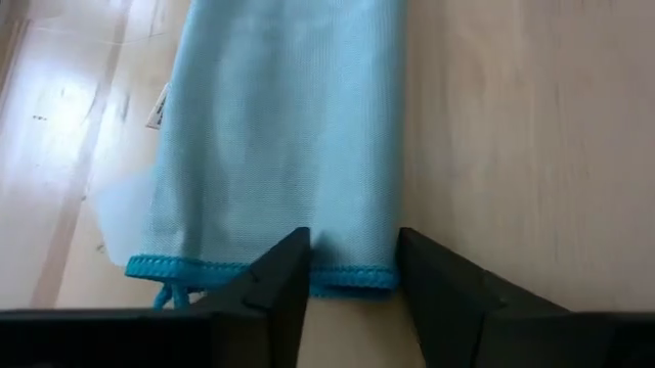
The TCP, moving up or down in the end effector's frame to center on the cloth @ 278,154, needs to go 2.5 cm up.
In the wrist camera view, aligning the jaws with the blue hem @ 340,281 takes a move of 0.7 cm left and 0.4 cm down.
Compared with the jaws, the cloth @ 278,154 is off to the left.
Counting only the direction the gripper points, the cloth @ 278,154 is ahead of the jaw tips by 2.0 cm.
